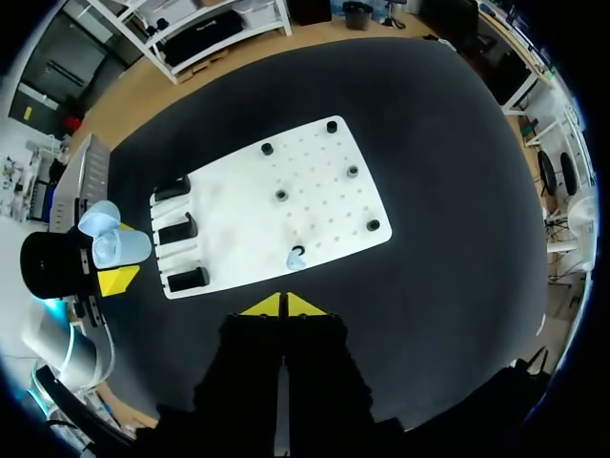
Question: Find the depth of the point at [393, 382].
[A] 3.2 inches
[B] 14.3 inches
[C] 1.5 inches
[D] 6.7 inches
Answer: D

Question: How distant is the point at [437, 285] from the point at [393, 382]?
[A] 2.5 inches
[B] 5.3 inches
[C] 11.1 inches
Answer: B

Question: Where along the depth axis is the point at [204, 154], counting from the camera?
[A] 22.4 inches
[B] 14.9 inches
[C] 9.9 inches
[D] 33.6 inches
Answer: C

